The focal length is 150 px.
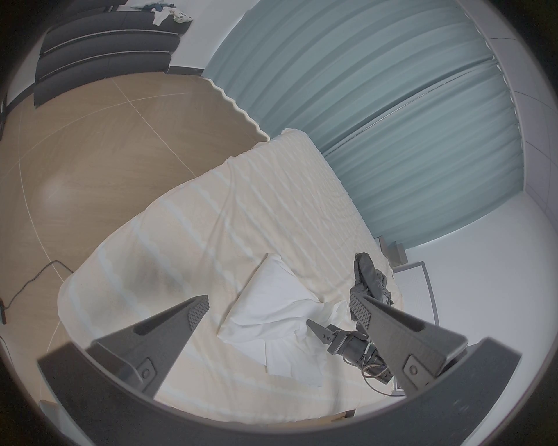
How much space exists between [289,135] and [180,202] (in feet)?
2.691

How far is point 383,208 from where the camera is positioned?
1528 millimetres

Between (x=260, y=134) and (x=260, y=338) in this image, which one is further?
(x=260, y=134)

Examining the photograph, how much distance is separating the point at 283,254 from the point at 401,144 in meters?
1.535

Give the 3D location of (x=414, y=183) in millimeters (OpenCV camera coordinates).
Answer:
(1425, -409, 1207)

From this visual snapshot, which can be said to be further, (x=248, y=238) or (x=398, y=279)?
(x=398, y=279)

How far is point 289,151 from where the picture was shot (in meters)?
0.718

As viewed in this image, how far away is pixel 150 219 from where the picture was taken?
214mm

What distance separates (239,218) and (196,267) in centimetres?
15.5

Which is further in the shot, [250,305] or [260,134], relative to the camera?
[260,134]

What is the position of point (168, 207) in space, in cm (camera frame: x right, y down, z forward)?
(-20.9, -2.9, 24.6)

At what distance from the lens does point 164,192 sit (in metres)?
0.613

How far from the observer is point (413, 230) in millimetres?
1539

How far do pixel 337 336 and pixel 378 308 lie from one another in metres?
0.258

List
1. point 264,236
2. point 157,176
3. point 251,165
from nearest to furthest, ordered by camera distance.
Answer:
1. point 264,236
2. point 251,165
3. point 157,176

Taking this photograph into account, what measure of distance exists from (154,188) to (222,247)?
60.1cm

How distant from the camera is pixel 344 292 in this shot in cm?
56.7

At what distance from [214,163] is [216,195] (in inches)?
28.25

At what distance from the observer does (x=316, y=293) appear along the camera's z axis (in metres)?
0.440

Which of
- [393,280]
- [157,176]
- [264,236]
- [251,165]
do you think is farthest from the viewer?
[393,280]

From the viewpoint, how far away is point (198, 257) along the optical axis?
246 mm

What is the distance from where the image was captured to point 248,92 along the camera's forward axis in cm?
126.1

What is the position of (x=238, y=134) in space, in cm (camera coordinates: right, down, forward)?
(-36.2, -79.6, 121.0)
